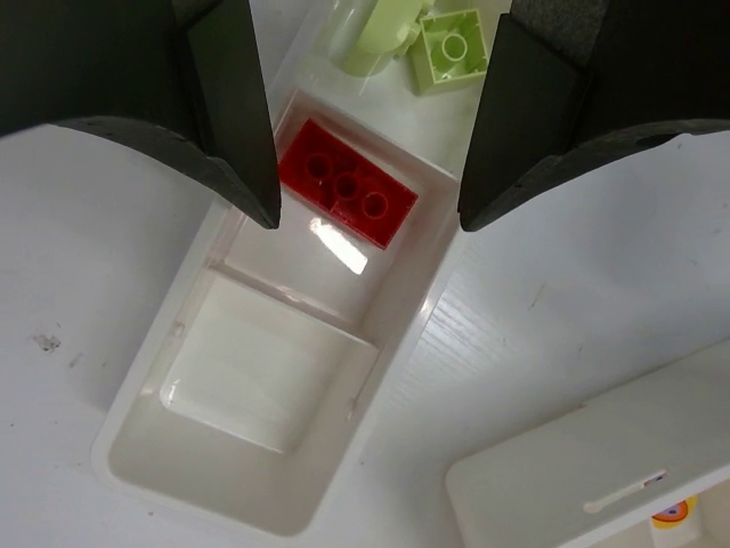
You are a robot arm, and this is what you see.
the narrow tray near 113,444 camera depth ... 17.1 cm
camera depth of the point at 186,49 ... 6.4 cm
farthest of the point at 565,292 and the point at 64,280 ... The point at 565,292
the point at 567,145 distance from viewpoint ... 7.8 cm
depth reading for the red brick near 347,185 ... 21.2 cm
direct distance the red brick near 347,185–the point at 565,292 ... 15.2 cm
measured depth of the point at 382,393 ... 18.9 cm
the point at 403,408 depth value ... 25.7 cm
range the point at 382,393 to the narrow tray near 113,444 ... 10.8 cm
